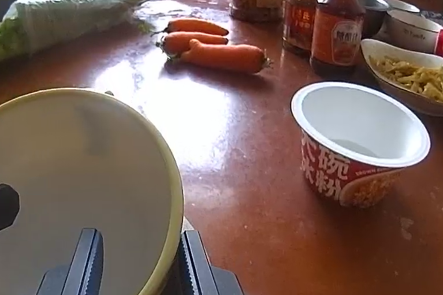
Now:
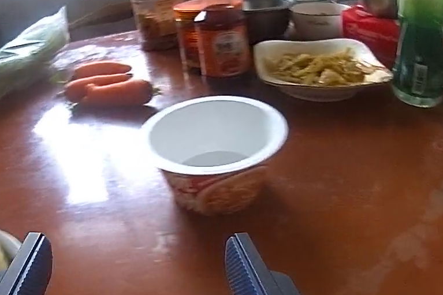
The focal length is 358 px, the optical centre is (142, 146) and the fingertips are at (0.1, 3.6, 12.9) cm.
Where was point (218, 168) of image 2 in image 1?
[373, 160]
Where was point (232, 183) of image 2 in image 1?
[383, 178]
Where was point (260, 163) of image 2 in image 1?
[411, 165]
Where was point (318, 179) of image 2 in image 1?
[430, 189]
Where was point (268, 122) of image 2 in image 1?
[409, 124]
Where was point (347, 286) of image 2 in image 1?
out of view
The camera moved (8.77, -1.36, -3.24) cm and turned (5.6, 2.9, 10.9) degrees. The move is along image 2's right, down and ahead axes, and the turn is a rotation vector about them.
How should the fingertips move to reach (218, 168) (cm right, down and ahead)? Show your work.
Match in image 1: (373, 160)
Lens distortion: too large to triangulate
Depth by eye ≈ 21.8 cm
Right of the camera = (x − centre x) × depth ÷ focal length = (218 − 142) × 21.8 ÷ 358 = 4.6 cm
Down from the camera = (y − centre y) × depth ÷ focal length = (168 − 146) × 21.8 ÷ 358 = 1.3 cm
From the fingertips = (right, down, depth) − fingertips = (4.6, 1.3, 21.8) − (0.1, 3.6, 12.9) = (4.5, -2.3, 8.9) cm
Between the fingers? no
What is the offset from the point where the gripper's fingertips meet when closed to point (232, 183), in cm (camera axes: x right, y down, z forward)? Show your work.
Match in image 1: (383, 178)
Lens distortion: too large to triangulate
Depth by eye ≈ 22.9 cm
Right of the camera = (x − centre x) × depth ÷ focal length = (232 − 142) × 22.9 ÷ 358 = 5.8 cm
Down from the camera = (y − centre y) × depth ÷ focal length = (183 − 146) × 22.9 ÷ 358 = 2.4 cm
From the fingertips = (right, down, depth) − fingertips = (5.8, 2.4, 22.9) − (0.1, 3.6, 12.9) = (5.7, -1.2, 10.0) cm
Between the fingers? no
